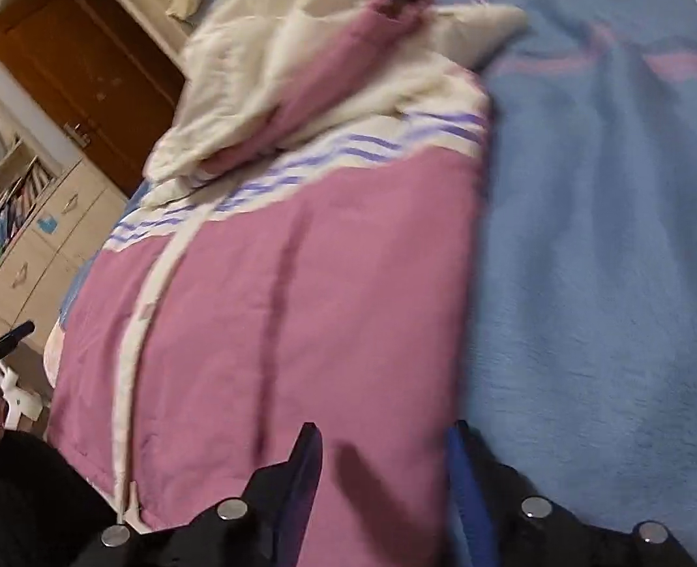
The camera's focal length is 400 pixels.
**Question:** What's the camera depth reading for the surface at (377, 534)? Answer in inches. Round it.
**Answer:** Looks like 5 inches.

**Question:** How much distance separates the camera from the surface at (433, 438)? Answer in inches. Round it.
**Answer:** The depth is 5 inches.

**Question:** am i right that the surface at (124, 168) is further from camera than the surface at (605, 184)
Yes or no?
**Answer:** Yes.

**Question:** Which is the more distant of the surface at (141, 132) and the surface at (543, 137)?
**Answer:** The surface at (141, 132), I'd say.

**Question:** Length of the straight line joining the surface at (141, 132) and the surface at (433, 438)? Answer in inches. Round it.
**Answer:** Approximately 99 inches.

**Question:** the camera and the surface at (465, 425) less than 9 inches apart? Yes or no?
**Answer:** Yes.

